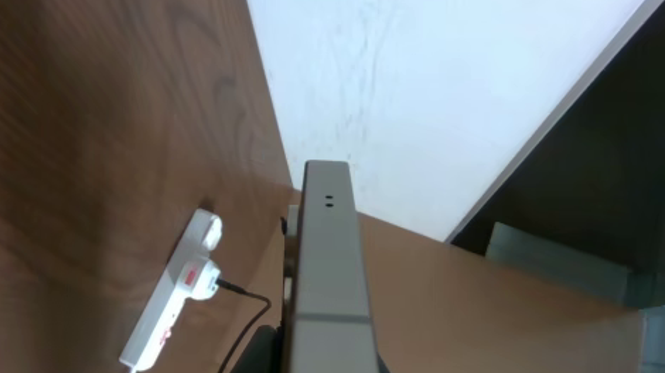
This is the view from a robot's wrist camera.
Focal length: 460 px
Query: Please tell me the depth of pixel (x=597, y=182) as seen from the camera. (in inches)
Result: 27.3 inches
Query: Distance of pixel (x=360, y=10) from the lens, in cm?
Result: 47.0 centimeters
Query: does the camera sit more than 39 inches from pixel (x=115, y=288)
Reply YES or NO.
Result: NO
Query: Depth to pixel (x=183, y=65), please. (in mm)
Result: 438 millimeters
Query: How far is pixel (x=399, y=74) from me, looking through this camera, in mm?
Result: 542 millimeters
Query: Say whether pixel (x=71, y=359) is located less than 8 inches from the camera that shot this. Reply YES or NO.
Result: NO
